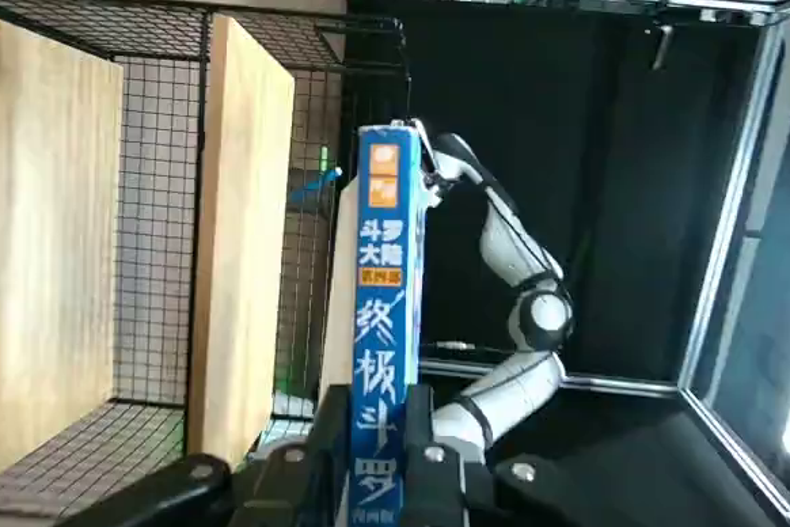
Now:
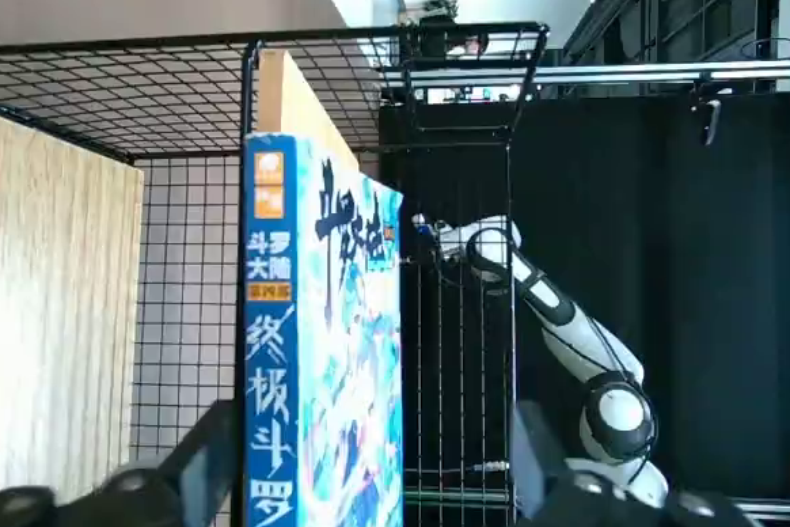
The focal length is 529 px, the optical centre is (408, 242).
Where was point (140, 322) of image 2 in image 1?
[122, 187]
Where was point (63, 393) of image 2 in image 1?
[69, 233]
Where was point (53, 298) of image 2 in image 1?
[61, 164]
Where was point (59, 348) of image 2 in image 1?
[66, 201]
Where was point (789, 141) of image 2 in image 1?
[729, 73]
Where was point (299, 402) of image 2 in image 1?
moved
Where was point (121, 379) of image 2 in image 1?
[109, 226]
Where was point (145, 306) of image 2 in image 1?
[126, 175]
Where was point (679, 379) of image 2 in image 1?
[593, 278]
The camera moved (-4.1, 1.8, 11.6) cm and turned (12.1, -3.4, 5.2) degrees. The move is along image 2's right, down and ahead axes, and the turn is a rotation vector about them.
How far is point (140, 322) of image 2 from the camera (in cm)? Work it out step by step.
Same point in image 1: (122, 187)
Lens distortion: small
Corrected for the turn = (122, 187) rotated by (-12.1, 3.4, -5.2) degrees = (161, 323)
Parallax in x = 161 - 140 = 21 px
Pixels from centre = 161 - 408 = -247 px
Depth = (focal length · move right - pixels from centre · move ahead) / parallax = (529 · (-4.1) - (-247) · 11.6) / 21 = (-2168.9 - (-2865.2)) / 21 = 696.3 / 21 = 33.2 cm
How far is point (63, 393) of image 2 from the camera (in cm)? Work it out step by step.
Same point in image 1: (69, 233)
Lens distortion: small
Corrected for the turn = (69, 233) rotated by (-12.1, 3.4, -5.2) degrees = (110, 374)
Parallax in x = 110 - 63 = 47 px
Pixels from centre = 110 - 408 = -298 px
Depth = (focal length · move right - pixels from centre · move ahead) / parallax = (529 · (-4.1) - (-298) · 11.6) / 47 = (-2168.9 - (-3456.8)) / 47 = 1287.9 / 47 = 27.4 cm
